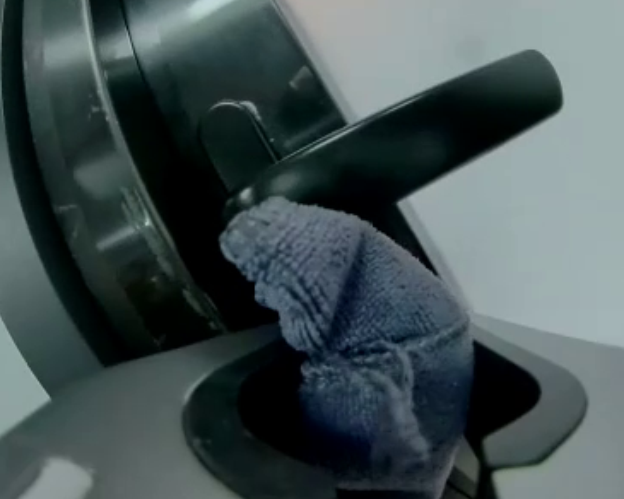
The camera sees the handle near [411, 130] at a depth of 0.075 m.
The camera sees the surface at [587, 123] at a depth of 0.100 m.
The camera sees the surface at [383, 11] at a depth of 0.101 m.
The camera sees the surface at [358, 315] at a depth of 0.080 m.
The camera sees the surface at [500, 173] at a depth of 0.117 m.
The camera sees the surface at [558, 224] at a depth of 0.120 m.
